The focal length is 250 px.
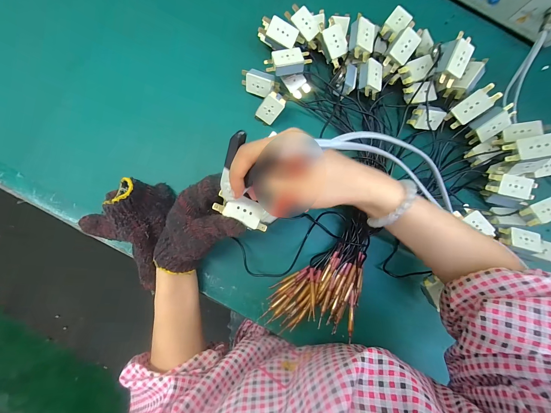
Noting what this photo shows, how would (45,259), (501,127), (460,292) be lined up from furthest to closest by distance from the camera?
(45,259), (501,127), (460,292)

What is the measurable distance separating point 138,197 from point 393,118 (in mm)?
379

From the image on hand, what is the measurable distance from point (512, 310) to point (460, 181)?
0.215m

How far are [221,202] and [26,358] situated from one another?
1.348 metres

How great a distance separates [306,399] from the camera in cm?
20.6

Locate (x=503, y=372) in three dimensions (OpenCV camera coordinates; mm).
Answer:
(179, 130, 199)

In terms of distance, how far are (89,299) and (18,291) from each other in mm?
228

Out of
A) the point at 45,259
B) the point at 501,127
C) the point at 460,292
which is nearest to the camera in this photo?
the point at 460,292

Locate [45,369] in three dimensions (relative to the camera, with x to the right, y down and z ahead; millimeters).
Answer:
(-941, 665, 1035)

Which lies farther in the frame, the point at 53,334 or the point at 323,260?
the point at 53,334

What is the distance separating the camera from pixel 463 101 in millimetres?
332

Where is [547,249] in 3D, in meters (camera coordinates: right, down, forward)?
(0.362, 0.058, 0.337)

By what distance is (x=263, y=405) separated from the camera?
23.1 centimetres

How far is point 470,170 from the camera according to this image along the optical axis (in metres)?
0.357

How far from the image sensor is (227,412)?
0.228m

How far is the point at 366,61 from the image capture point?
0.339 meters

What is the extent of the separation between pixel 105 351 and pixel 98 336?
7.1 centimetres

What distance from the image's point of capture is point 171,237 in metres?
0.280

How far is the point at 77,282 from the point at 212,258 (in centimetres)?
103.3

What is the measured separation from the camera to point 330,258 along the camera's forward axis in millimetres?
341

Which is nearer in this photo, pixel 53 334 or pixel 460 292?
pixel 460 292

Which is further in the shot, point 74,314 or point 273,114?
point 74,314

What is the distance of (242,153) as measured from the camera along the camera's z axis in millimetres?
205
